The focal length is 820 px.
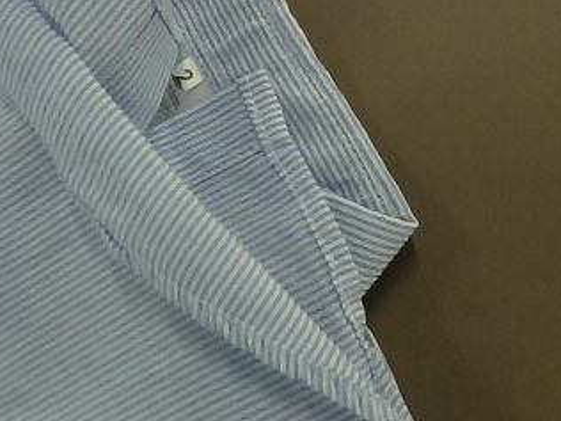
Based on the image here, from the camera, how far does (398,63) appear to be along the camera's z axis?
0.262 metres

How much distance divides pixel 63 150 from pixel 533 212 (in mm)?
143

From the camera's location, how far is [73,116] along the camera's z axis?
9.48 inches

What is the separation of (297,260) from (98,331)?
0.069 meters

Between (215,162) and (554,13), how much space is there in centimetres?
11.7

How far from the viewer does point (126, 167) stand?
23.7 centimetres

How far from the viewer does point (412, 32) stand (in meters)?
0.262

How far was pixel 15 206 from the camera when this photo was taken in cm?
26.9

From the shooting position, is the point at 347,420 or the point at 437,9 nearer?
the point at 347,420

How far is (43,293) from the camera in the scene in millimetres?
270

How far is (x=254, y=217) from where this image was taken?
0.256m

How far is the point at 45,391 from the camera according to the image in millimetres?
270

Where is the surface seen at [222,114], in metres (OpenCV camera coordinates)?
(-0.019, -0.031, 0.267)

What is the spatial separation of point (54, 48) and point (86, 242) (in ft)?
0.207

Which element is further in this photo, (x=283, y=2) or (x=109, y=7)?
(x=283, y=2)

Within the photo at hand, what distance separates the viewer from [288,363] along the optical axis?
231 millimetres

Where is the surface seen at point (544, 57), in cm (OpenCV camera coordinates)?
(8.2, -4.8, 25.3)

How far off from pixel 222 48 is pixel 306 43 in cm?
2.9

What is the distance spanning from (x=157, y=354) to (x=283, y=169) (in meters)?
0.068

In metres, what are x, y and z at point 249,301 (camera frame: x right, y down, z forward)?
(-0.009, 0.025, 0.234)
